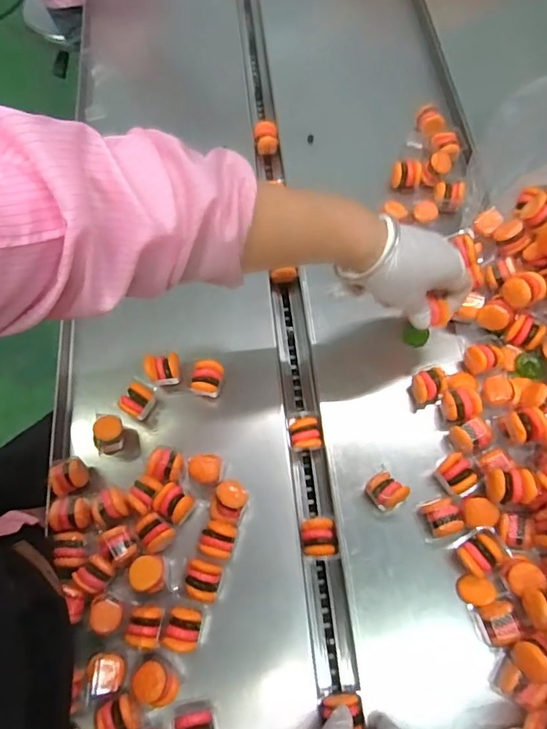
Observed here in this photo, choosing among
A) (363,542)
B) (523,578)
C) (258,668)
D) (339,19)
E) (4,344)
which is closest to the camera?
(523,578)

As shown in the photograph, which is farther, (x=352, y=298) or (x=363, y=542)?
(x=352, y=298)

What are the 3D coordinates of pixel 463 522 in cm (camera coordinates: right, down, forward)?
(16.5, 13.9, 44.3)

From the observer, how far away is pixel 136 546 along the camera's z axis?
43.9 cm

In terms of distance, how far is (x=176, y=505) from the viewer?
452 mm

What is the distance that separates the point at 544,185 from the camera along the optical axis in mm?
549

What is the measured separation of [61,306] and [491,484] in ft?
1.24

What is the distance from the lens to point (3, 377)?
4.567 ft

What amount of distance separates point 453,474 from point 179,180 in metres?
0.34

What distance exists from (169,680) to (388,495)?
24.3 cm

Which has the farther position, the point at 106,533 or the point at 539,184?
the point at 539,184

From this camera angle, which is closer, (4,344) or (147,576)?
(147,576)

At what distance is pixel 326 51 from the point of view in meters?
1.24

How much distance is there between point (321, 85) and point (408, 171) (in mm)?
816

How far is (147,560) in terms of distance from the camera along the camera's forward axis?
0.43 meters

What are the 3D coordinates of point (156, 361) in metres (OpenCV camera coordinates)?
(-0.119, -0.002, 0.509)

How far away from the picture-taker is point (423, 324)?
47.6cm

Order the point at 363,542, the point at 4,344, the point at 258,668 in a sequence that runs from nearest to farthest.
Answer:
the point at 363,542 < the point at 258,668 < the point at 4,344

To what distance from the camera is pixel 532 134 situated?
20.66 inches

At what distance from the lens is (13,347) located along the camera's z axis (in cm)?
138.8

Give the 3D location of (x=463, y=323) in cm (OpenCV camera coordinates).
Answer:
(20.1, -4.3, 54.9)

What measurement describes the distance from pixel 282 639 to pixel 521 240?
57.7 cm

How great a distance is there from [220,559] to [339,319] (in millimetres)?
276
